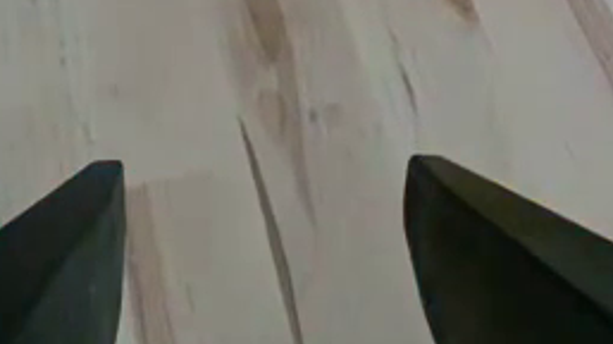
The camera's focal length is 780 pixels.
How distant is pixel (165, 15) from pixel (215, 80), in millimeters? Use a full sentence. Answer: The real-world distance between pixel (215, 80) and pixel (165, 15) is approximately 31 mm.
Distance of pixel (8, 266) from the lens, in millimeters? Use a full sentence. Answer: The range from the camera to pixel (8, 266) is 73 mm.
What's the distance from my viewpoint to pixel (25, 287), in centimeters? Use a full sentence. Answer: In this image, the depth of pixel (25, 287) is roughly 6.9 cm.
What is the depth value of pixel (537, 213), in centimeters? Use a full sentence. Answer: The camera sees pixel (537, 213) at a depth of 9.4 cm.
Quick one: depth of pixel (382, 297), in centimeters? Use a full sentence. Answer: Pixel (382, 297) has a depth from the camera of 23.6 cm.
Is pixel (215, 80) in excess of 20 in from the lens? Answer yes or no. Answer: no
